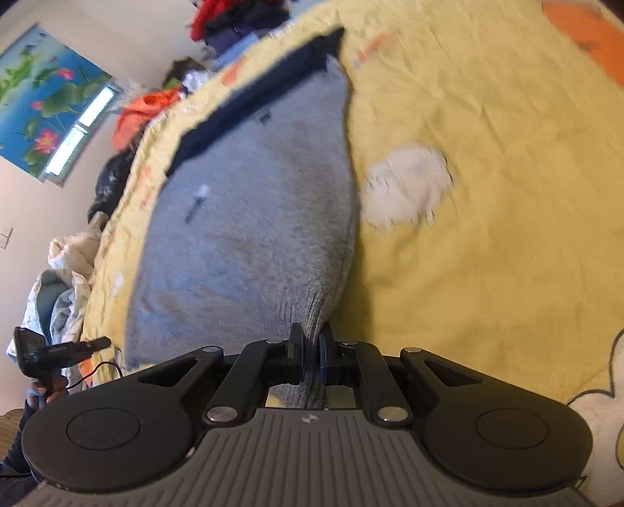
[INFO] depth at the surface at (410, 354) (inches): 3.4
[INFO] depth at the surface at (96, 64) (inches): 67.4
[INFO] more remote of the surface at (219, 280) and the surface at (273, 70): surface at (273, 70)
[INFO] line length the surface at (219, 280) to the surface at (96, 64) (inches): 121.4
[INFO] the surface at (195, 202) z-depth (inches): 15.3
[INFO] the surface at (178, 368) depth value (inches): 3.0
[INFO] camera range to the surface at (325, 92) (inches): 11.5
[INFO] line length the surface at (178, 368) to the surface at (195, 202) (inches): 14.0
